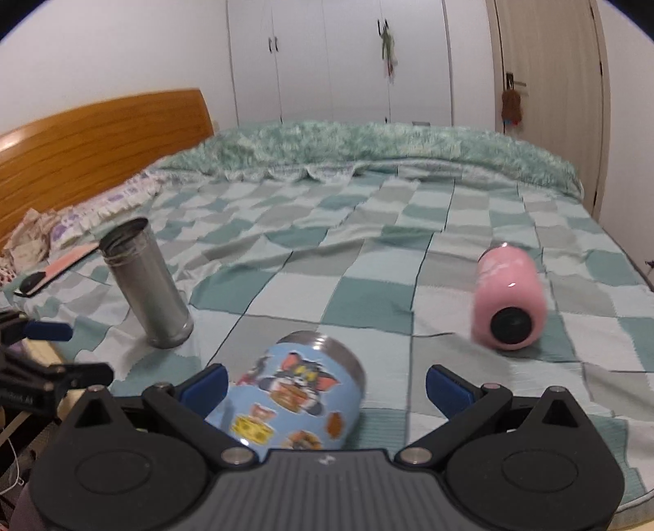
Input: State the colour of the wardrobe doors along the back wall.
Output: white
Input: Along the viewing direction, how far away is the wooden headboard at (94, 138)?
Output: ~108.2 cm
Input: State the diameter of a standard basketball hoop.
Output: about 46 cm (18 inches)
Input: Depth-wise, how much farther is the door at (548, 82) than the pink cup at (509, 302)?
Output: ~101.4 cm
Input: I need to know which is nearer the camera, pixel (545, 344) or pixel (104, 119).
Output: pixel (545, 344)
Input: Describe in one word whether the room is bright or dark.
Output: bright
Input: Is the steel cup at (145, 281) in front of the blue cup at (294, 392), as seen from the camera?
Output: no
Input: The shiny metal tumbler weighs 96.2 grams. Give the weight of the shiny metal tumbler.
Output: 96.2 grams
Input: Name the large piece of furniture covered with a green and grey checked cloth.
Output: a bed
